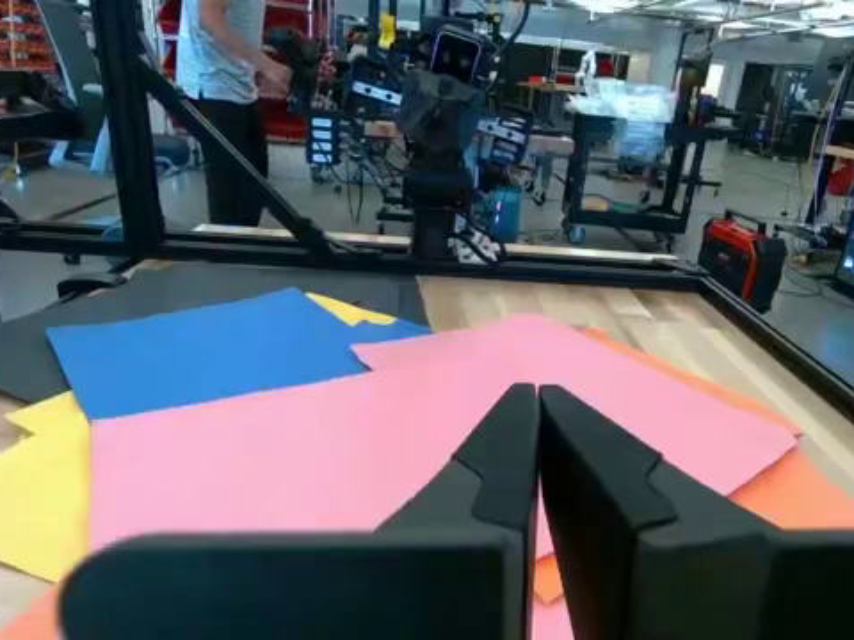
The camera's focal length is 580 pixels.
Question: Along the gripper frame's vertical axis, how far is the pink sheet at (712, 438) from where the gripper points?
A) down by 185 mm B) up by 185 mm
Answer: A) down by 185 mm

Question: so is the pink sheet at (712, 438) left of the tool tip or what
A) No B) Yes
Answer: A) No

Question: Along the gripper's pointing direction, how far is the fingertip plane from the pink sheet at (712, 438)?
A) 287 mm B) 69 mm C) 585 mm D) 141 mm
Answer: A) 287 mm

